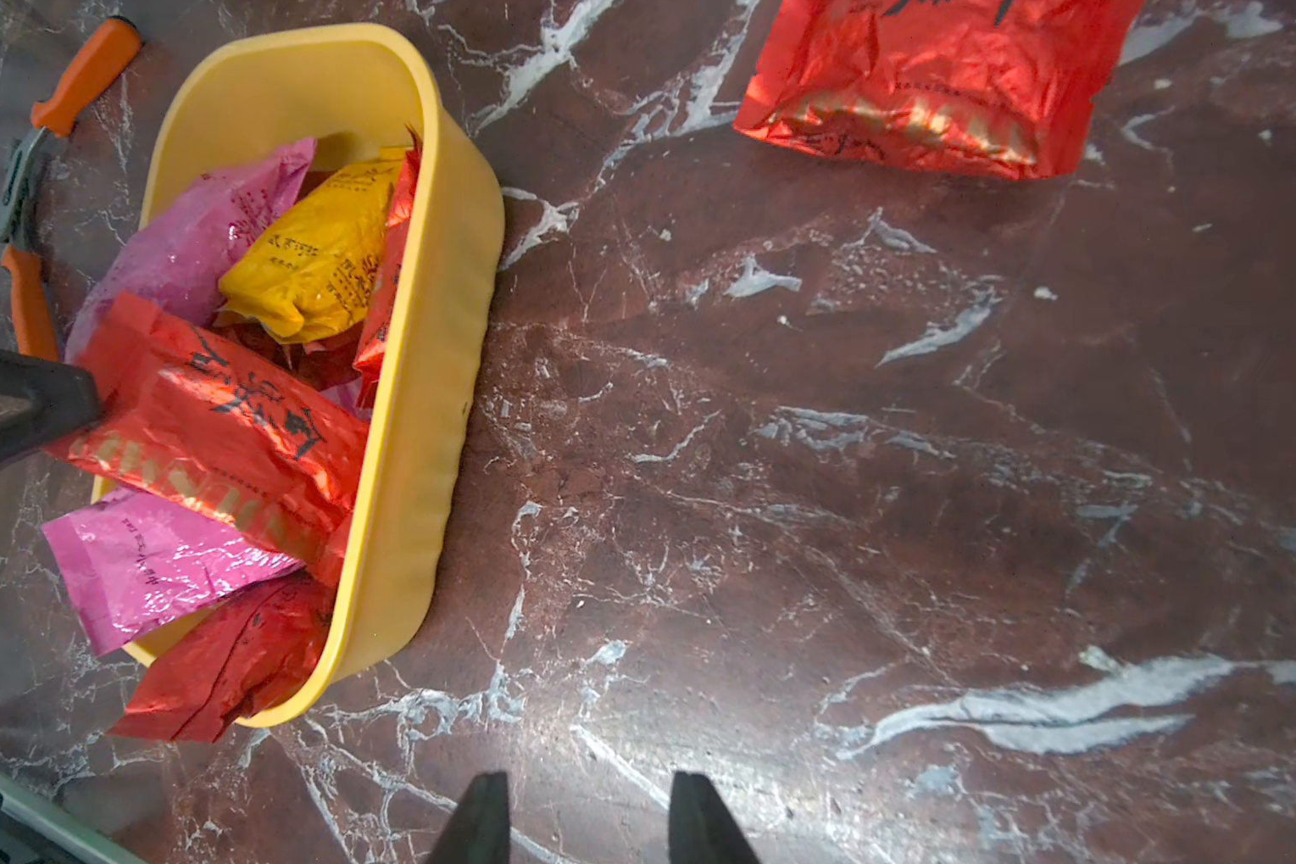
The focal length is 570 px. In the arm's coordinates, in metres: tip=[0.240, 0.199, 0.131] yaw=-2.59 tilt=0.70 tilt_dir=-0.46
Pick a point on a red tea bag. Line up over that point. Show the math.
Red tea bag: at (919, 72)
Going straight down, the gripper lands at: (727, 667)
Error right in the image ≈ 0.065 m
Error up in the image ≈ 0.165 m
Image right, in the arm's axes = (cos(yaw), sin(yaw)) = (cos(-2.59), sin(-2.59)) = (-0.852, -0.524)
Image up, in the arm's axes = (-sin(yaw), cos(yaw)) = (0.524, -0.852)
Move = error right * image right + error up * image up = 0.065 * (-0.852, -0.524) + 0.165 * (0.524, -0.852) = (0.031, -0.175) m
Target = tip + move = (0.240, 0.199) + (0.031, -0.175) = (0.271, 0.024) m
Distance to move = sqrt(0.031^2 + (-0.175)^2) = 0.178 m
Lined up already (within 0.02 m)? 0.178 >= 0.02, so no
